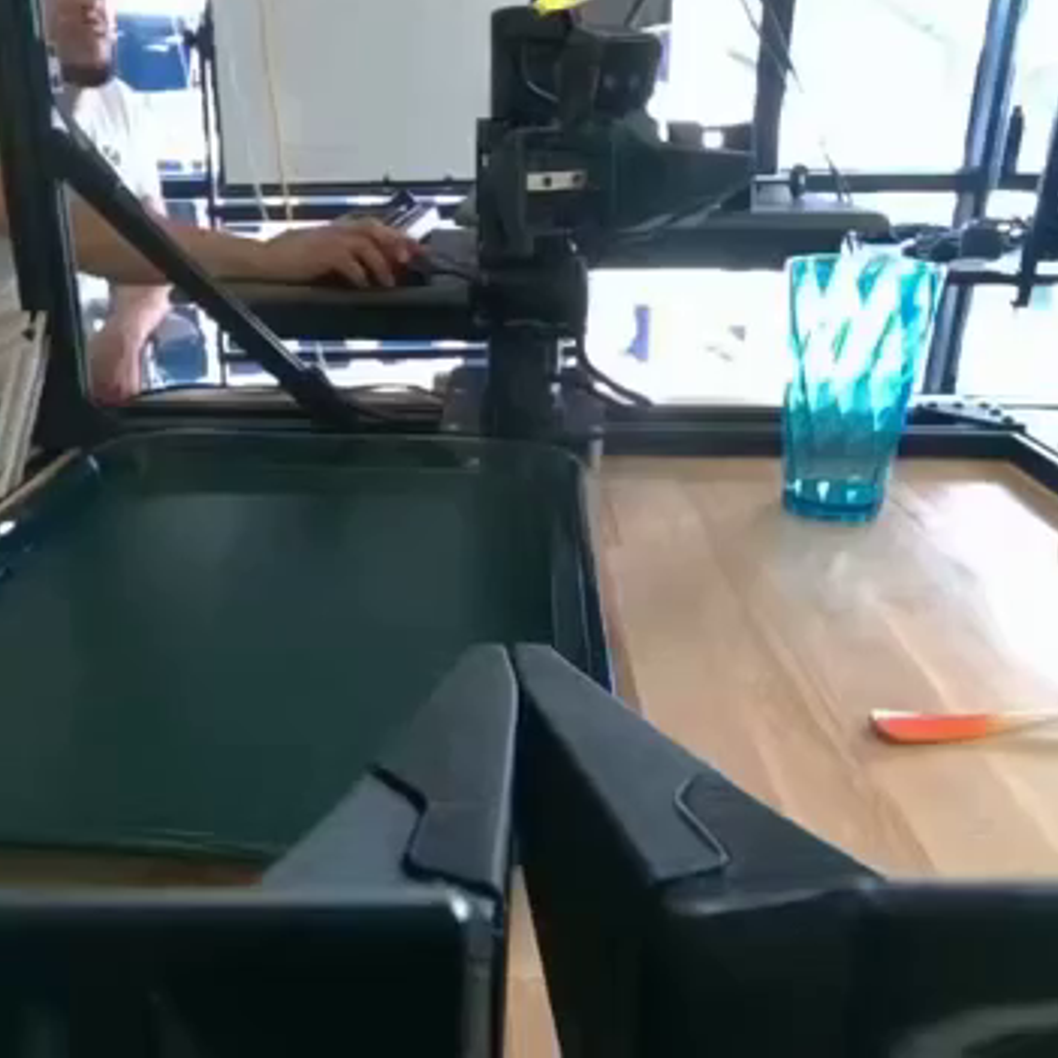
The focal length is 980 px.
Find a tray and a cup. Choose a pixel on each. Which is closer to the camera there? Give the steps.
Tray: at (128, 682), depth ≈ 44.8 cm
Cup: at (866, 293), depth ≈ 56.8 cm
Depths: 44.8 < 56.8
Answer: tray
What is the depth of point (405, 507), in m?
0.643
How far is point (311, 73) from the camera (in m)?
3.091
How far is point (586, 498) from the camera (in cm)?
60.8
